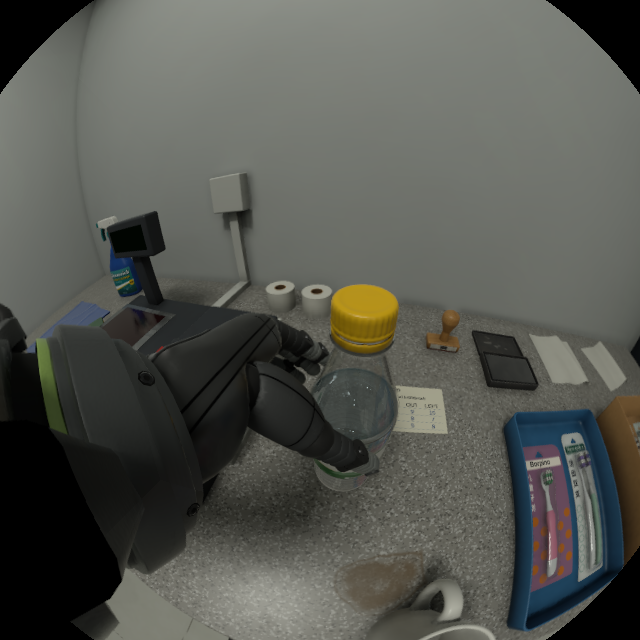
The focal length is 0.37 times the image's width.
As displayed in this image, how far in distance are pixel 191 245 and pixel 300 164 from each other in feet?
1.283

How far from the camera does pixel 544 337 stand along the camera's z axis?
0.378 metres

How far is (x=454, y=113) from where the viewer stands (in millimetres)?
254

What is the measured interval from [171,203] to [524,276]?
0.911 m

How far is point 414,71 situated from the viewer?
0.739 feet

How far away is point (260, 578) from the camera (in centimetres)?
12.1

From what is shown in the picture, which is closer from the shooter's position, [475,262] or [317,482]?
[317,482]

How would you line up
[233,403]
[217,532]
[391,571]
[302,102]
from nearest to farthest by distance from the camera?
1. [233,403]
2. [391,571]
3. [217,532]
4. [302,102]

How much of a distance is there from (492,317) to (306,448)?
559 millimetres

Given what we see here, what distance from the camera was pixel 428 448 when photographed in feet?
0.781

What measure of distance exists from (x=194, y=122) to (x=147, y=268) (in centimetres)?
37.4

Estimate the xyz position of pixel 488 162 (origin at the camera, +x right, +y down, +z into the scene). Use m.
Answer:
(0.309, -0.288, 0.285)

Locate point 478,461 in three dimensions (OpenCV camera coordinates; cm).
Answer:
(19.7, 17.6, 20.9)

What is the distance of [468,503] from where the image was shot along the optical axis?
0.170 m

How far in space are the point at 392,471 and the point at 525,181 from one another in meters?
0.538

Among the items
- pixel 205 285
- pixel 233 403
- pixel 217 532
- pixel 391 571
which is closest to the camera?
pixel 233 403

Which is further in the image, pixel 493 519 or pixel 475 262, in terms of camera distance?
pixel 475 262

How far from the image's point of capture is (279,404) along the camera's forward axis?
74 millimetres

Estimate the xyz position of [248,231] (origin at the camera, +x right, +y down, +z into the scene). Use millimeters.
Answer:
(-169, -210, 516)

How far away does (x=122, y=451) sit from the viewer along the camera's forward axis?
0.076ft

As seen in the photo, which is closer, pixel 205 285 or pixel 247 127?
pixel 247 127

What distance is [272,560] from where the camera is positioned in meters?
0.140

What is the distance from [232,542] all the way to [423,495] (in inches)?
8.21
